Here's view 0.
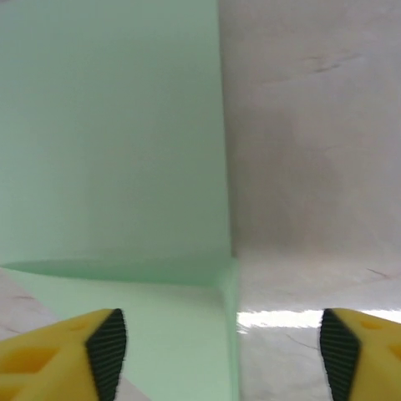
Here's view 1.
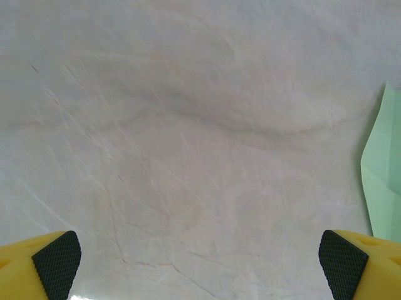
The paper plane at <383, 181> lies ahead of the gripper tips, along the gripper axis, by 0.14 metres.
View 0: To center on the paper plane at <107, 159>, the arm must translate left.
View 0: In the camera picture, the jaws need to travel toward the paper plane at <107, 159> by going up.
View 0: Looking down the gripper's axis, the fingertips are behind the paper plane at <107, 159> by 0.05 metres.
